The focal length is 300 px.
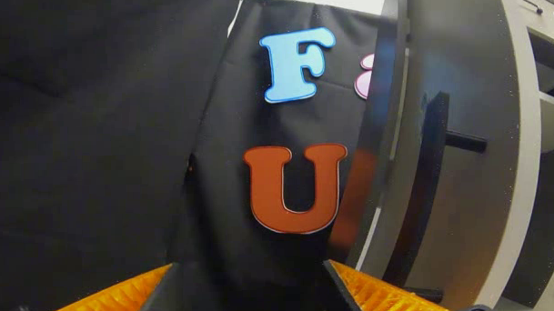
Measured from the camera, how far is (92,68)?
1.750 feet

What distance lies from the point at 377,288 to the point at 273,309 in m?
0.886

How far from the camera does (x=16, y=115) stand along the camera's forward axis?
16.22 inches

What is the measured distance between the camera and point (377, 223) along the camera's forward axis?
1.094ft

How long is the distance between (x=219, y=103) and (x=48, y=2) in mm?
683

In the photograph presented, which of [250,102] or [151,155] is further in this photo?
[250,102]

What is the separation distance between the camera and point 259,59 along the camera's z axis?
1032 millimetres

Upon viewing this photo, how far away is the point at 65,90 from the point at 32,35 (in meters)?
0.164

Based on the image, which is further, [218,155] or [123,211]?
[218,155]

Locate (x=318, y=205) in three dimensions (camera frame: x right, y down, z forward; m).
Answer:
(0.128, 0.174, 0.864)

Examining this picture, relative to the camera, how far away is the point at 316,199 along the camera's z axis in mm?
869

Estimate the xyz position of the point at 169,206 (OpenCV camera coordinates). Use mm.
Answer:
(-339, 191, 872)

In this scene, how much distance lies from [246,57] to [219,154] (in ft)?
1.422

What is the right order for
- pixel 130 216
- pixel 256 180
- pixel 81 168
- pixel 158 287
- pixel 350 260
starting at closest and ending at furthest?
pixel 158 287 → pixel 350 260 → pixel 81 168 → pixel 130 216 → pixel 256 180

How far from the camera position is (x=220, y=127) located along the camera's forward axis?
3.158 feet

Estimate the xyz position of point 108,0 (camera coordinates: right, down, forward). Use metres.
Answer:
(-0.380, -0.400, 0.493)

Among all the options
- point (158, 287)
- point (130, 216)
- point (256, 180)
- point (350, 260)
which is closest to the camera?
point (158, 287)

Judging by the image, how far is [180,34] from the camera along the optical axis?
2.549ft

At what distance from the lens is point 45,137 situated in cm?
47.2

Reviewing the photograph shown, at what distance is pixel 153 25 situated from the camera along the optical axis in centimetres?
65.9

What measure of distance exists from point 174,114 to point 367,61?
0.696 m

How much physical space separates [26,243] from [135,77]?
1.789ft
